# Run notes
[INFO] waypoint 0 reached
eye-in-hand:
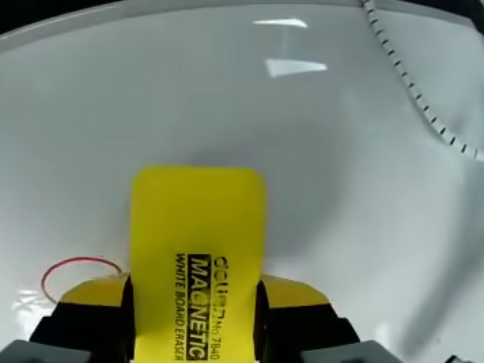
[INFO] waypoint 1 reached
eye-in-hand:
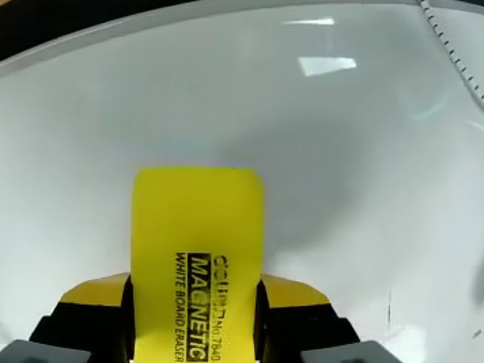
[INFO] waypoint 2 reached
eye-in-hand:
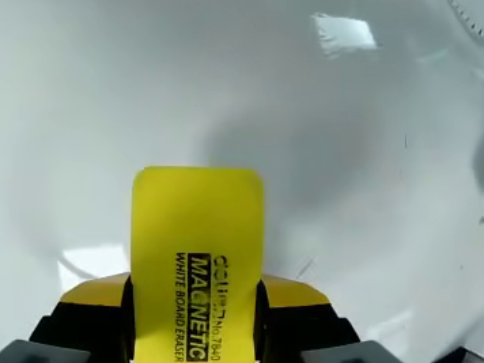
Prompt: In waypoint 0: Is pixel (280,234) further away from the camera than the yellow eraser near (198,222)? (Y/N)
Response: Y

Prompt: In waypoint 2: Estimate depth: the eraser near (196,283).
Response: Estimated at 3.6 in.

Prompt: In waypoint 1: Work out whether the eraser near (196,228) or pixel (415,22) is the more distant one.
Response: That would be pixel (415,22).

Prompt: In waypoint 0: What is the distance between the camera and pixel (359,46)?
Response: It's about 7.3 in away.

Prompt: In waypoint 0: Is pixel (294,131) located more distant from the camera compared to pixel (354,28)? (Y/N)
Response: N

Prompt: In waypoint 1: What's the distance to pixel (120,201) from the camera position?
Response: About 5.8 in.

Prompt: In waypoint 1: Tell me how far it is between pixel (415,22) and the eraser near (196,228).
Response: I get 10.3 in.

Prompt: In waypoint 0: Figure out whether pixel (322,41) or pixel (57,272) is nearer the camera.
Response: Pixel (57,272) is closer.

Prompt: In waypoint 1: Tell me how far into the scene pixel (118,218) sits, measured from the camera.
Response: It's roughly 5.8 in from the lens.

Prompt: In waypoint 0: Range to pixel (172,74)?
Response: Close to 5.7 in.

